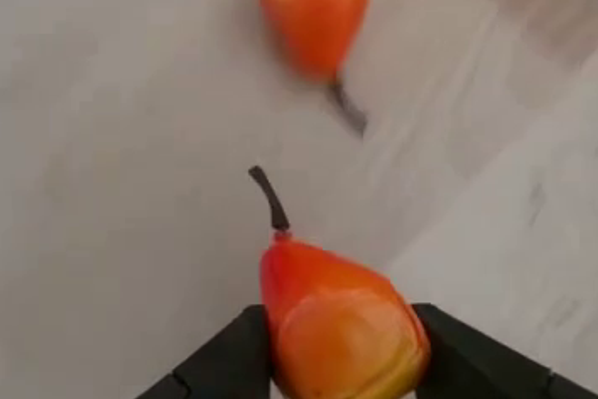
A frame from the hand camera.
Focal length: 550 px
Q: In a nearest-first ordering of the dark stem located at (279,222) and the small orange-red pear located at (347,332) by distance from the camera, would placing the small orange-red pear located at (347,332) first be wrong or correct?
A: Correct.
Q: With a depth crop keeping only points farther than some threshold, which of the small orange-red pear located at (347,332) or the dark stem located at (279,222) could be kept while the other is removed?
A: The dark stem.
